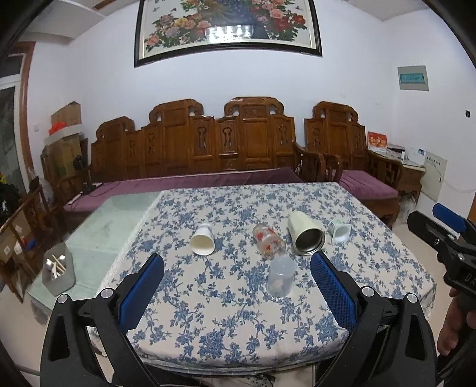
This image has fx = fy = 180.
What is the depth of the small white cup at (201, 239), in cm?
48.8
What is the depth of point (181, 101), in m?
1.41
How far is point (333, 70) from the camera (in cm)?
127.0
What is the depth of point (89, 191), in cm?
132.2
